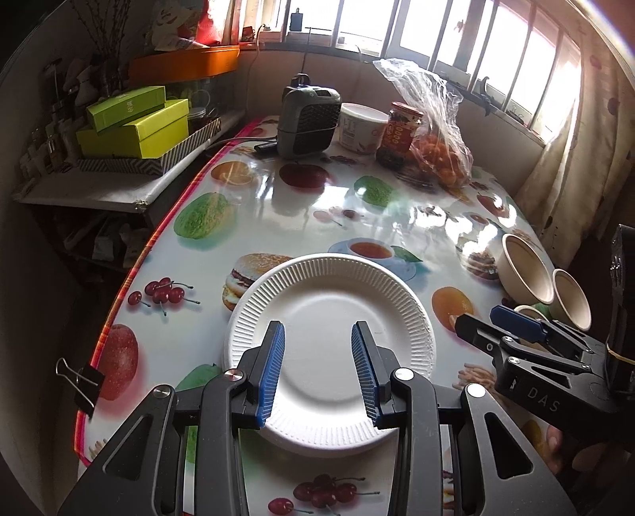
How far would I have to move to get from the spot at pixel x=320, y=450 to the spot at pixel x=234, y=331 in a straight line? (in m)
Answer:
0.117 meters
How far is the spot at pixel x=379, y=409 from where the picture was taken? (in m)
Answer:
0.067 meters
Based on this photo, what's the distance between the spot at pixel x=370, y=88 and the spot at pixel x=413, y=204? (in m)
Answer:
0.420 meters
